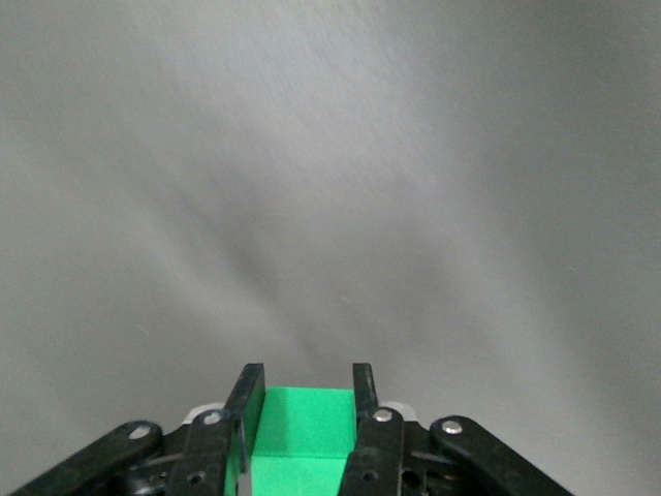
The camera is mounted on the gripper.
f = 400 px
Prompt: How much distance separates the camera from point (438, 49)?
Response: about 20.1 centimetres

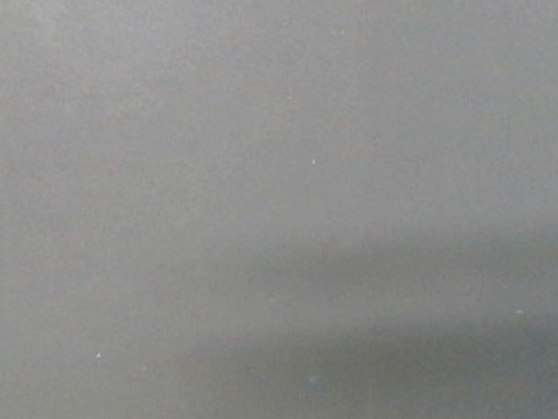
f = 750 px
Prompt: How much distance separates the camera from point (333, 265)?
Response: about 53.7 centimetres

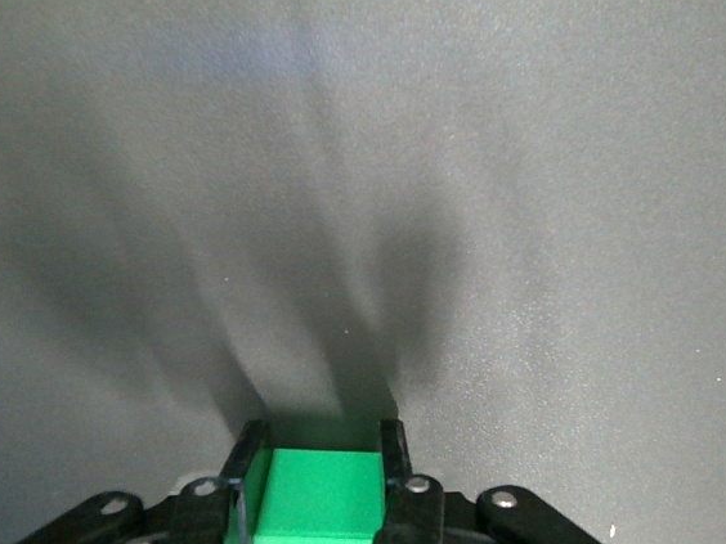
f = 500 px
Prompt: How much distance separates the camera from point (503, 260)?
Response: about 14.1 centimetres

